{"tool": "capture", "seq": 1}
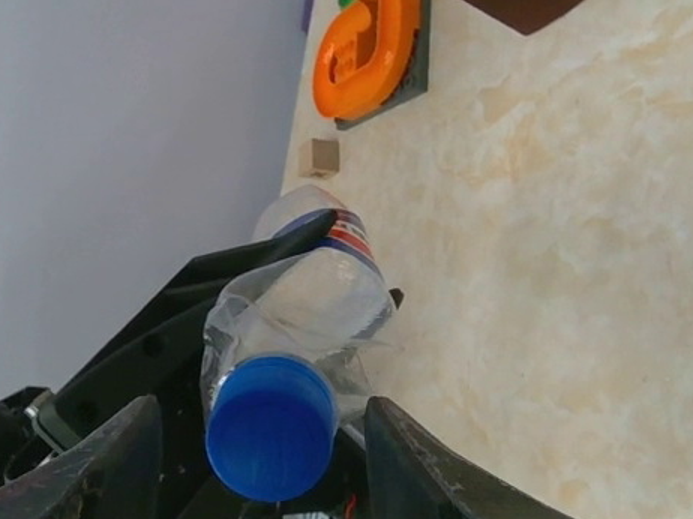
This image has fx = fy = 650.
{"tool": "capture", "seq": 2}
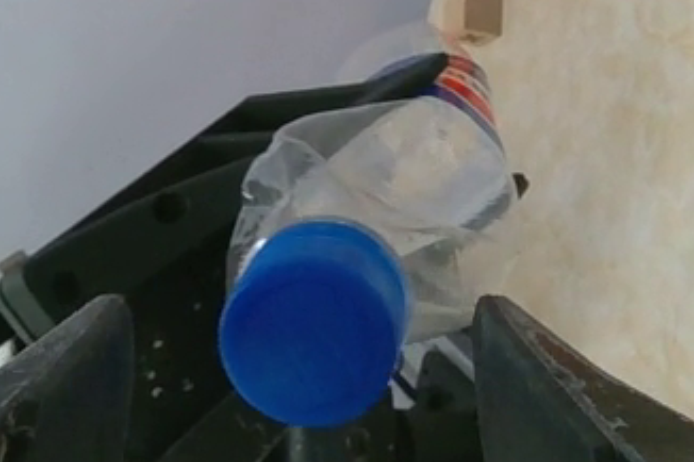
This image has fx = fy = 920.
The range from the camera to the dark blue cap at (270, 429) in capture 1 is 148 millimeters.
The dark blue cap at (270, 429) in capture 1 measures 30 millimeters across.
